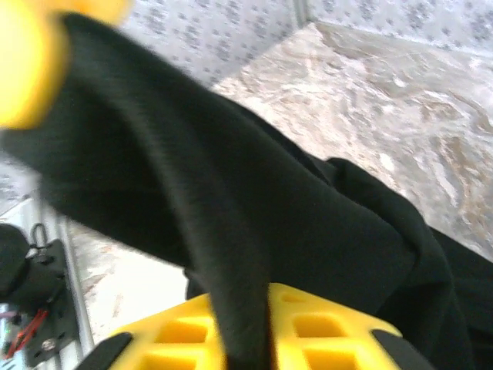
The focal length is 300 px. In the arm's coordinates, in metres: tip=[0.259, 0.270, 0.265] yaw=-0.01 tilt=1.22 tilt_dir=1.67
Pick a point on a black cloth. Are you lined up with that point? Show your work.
Black cloth: at (225, 207)
Where the gripper would land if lowered straight down: (250, 299)
Gap right in the image: about 0.008 m (measured parallel to the ground, though from here the point appears left of the landing spot)
Gap up in the image: about 0.000 m
Image right, in the arm's axes = (cos(yaw), sin(yaw)) = (cos(-0.01), sin(-0.01)) = (1.000, -0.010)
Image up, in the arm's axes = (-sin(yaw), cos(yaw)) = (0.010, 1.000)
Move = gap right * image right + gap up * image up = 0.008 * (1.000, -0.010) + 0.000 * (0.010, 1.000) = (0.008, 0.000) m
New position = tip + move = (0.259, 0.270) + (0.008, 0.000) = (0.267, 0.270) m
Distance to move = sqrt(0.008^2 + 0.000^2) = 0.008 m
Lined up (within 0.02 m)? 0.008 < 0.02, so yes
